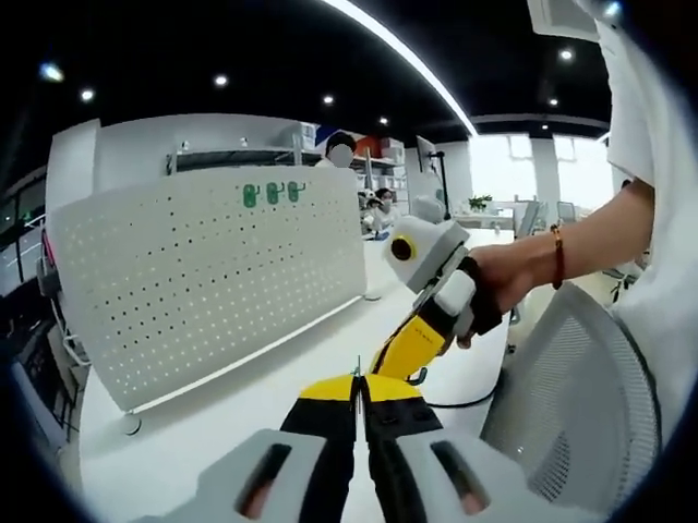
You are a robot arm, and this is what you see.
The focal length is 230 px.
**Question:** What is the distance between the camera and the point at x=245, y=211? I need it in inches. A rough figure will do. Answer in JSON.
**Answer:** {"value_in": 15}

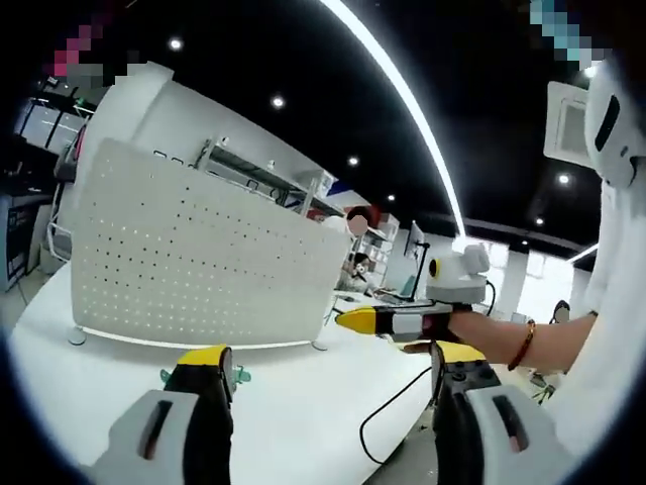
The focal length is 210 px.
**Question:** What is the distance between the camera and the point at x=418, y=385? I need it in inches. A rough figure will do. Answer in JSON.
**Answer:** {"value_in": 20}

